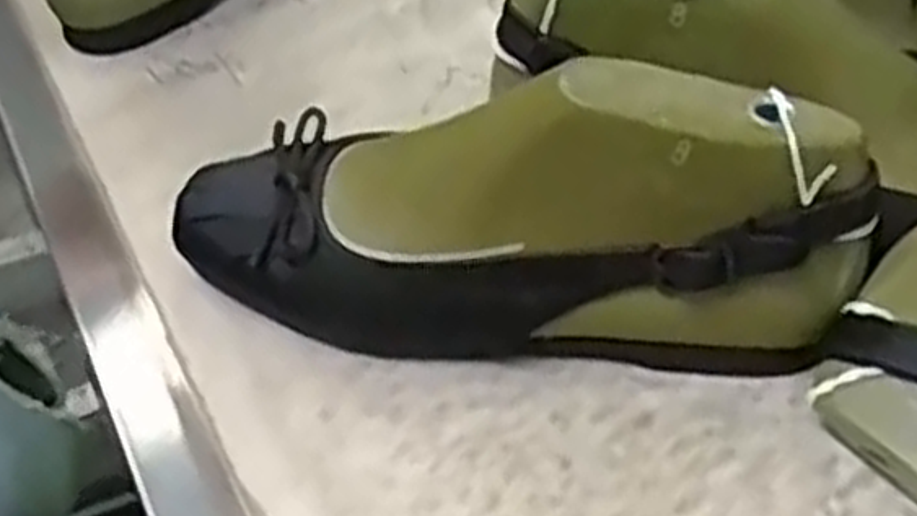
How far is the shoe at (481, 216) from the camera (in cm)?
44.0
